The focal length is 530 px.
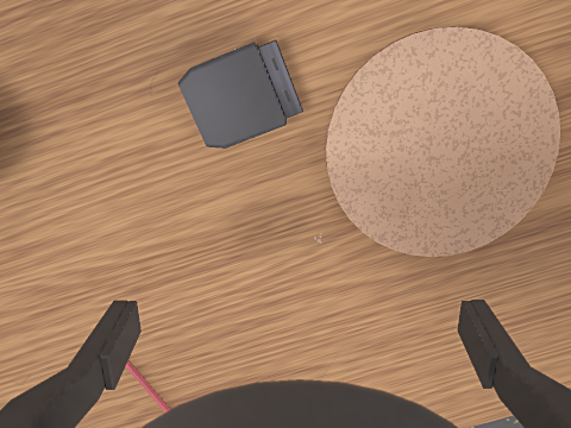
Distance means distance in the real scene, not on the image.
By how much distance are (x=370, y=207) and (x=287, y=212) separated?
3.2 centimetres

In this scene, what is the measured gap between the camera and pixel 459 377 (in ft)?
0.763

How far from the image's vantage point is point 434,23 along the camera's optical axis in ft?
0.596

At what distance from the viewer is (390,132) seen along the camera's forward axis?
191mm

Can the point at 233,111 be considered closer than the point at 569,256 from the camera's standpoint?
Yes

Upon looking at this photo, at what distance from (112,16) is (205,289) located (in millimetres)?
109

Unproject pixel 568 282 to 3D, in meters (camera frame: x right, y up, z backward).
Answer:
(0.117, -0.028, -0.215)

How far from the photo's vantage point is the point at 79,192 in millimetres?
206

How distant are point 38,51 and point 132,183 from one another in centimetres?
5.5

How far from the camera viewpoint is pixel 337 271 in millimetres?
215

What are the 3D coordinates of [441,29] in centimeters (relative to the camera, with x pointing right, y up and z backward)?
(5.3, 6.3, -17.8)

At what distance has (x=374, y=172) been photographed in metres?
0.196

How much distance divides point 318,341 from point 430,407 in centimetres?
6.2

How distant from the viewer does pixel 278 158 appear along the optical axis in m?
0.200

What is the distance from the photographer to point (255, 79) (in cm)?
18.0

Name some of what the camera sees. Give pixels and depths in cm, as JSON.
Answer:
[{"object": "hex key", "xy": [146, 386], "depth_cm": 23.4}, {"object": "coaster", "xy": [443, 142], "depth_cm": 19.2}, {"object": "plug", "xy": [240, 94], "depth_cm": 18.2}]

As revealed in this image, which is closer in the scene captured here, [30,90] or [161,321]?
[30,90]
